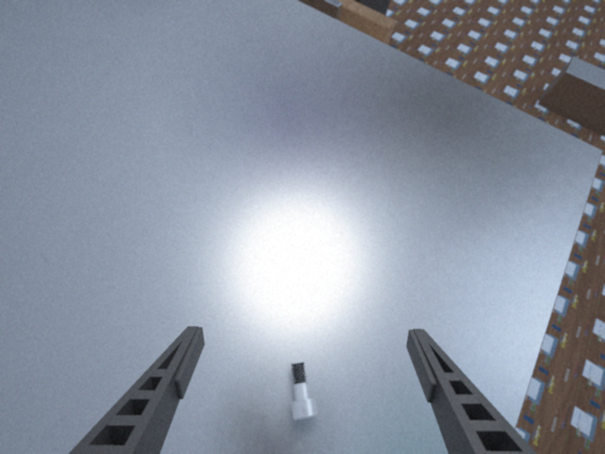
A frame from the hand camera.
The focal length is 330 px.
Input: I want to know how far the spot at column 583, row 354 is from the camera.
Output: 1.227 metres
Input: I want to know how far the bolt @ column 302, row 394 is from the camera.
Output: 0.329 metres
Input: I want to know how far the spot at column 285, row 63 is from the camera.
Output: 0.590 metres
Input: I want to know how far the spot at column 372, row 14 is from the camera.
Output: 1.358 metres
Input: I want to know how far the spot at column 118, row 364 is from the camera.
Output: 0.346 metres
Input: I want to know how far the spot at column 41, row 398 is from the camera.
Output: 0.326 metres
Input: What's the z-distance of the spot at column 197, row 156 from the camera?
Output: 0.478 metres
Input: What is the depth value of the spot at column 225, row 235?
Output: 0.424 metres
